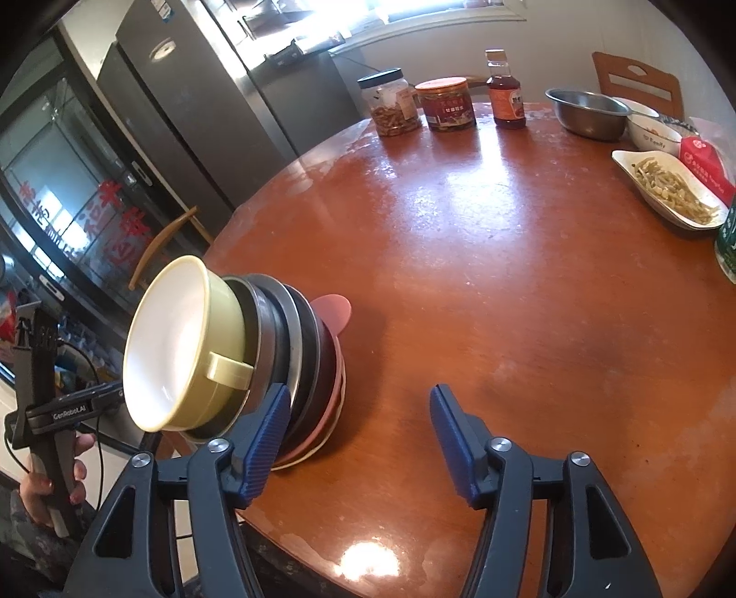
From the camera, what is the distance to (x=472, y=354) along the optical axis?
191 millimetres

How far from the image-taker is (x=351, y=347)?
0.773 feet

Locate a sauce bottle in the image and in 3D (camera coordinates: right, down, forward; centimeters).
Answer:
[506,92], at (23.7, -36.5, 31.3)

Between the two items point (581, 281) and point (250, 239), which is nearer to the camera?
point (581, 281)

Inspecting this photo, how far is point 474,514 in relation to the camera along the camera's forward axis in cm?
12.9

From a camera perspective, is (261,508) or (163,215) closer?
(261,508)

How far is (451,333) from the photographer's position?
208 millimetres

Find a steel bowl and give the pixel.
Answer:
[587,112]

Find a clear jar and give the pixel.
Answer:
[391,104]

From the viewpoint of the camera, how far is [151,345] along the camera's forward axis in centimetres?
16.5

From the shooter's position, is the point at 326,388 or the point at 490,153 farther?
the point at 490,153

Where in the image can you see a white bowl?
(653, 133)

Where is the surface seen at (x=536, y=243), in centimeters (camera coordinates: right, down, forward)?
(16.2, -6.6, 22.2)

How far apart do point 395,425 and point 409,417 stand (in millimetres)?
11

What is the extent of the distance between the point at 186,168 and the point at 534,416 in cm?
153.1

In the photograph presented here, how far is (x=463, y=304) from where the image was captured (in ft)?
0.715

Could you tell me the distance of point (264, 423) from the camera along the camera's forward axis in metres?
0.090

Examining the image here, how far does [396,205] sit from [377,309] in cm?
16.0

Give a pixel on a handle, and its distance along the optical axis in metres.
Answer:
(230, 372), 0.129 metres

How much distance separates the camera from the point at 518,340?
0.598 feet

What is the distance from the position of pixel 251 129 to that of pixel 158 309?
910 mm

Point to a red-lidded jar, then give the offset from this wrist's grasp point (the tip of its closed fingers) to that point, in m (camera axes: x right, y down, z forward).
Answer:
(446, 104), offset (0.146, -0.406, 0.253)

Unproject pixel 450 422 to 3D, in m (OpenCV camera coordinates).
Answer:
(0.031, 0.038, 0.092)
